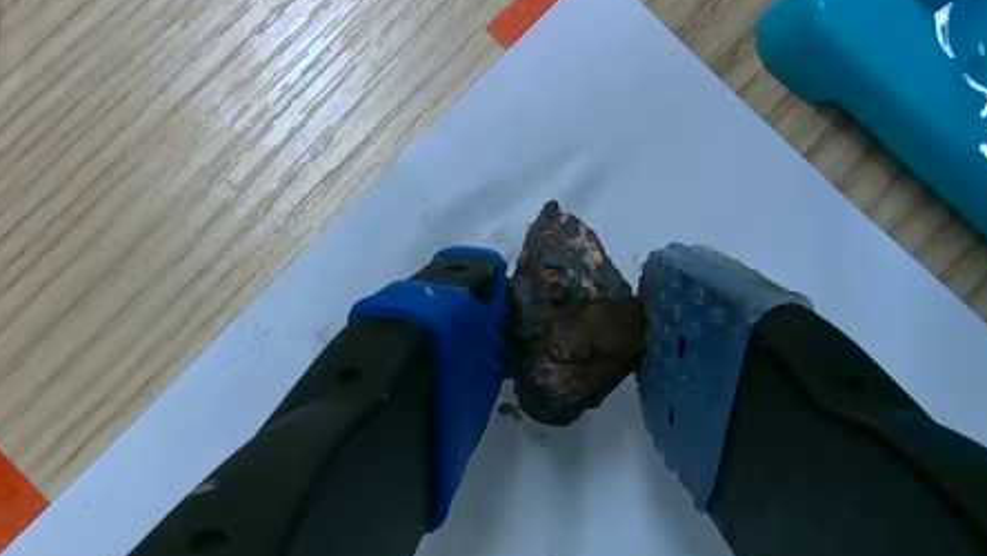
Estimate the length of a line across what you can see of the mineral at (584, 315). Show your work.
Real size ≈ 2.0 cm
Edge pixels: (513, 312), (646, 318)
Size in pixels = √((646 − 513)² + (318 − 312)²) = 133 px
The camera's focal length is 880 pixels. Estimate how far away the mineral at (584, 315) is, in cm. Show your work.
Distance from the camera = focal length × real size ÷ size in pixels = 880 × 2.0 ÷ 133 = 13.2 cm
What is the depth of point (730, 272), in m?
0.121
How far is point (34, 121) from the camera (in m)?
0.133
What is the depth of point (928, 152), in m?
0.132
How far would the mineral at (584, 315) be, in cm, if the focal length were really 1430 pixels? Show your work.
Distance from the camera = focal length × real size ÷ size in pixels = 1430 × 2.0 ÷ 133 = 21.5 cm
